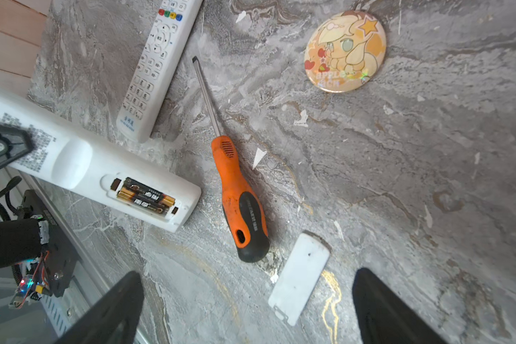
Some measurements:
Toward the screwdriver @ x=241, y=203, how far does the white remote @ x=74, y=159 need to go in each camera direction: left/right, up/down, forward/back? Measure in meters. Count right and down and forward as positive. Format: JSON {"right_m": 0.132, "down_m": 0.032, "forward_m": -0.004}
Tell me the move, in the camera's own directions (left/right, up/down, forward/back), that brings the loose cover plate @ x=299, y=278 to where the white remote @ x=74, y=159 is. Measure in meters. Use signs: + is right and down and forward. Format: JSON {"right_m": -0.177, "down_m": -0.085, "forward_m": 0.008}
